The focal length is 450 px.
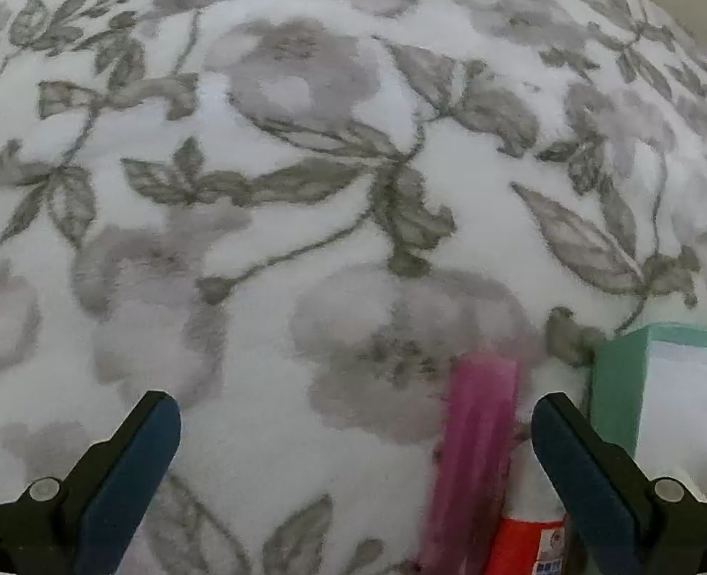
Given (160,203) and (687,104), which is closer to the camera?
(160,203)

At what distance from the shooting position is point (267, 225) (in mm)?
141

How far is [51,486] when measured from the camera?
6.6 cm

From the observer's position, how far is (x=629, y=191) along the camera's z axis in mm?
161

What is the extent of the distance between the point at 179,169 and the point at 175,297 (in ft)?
0.152

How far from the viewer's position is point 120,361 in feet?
0.403

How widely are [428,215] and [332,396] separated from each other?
67mm

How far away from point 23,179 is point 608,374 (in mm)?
221

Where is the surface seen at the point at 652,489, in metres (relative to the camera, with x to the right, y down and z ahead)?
(0.058, 0.040, 0.065)

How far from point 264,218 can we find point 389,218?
4.1 cm

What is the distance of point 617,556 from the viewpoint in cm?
6.2

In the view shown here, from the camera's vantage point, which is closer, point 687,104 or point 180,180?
point 180,180

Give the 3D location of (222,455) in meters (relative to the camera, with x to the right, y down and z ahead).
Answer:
(-0.038, 0.049, 0.119)

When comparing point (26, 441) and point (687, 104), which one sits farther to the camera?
point (687, 104)

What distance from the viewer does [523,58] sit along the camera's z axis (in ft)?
0.590

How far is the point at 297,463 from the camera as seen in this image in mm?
121

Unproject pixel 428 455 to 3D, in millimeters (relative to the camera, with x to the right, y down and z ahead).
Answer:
(22, 50, 125)

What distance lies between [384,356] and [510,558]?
0.071m

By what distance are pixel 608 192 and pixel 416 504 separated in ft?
0.466

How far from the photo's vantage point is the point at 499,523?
0.109 meters

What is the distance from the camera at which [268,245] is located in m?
0.139
